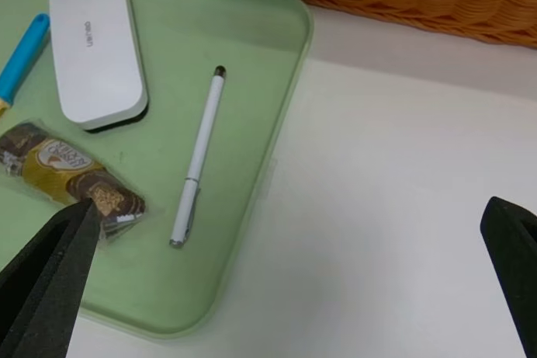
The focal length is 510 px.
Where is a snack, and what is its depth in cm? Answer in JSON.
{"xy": [36, 156], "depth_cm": 33.2}
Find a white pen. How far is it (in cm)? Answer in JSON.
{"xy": [191, 189], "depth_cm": 34.0}
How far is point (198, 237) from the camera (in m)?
0.336
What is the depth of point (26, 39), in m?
0.390
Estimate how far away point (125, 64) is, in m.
0.355
